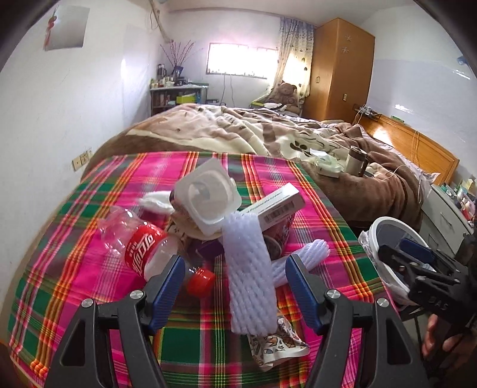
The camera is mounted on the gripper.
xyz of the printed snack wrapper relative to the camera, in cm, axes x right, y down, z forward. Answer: (3.5, 11.6, 12.3)
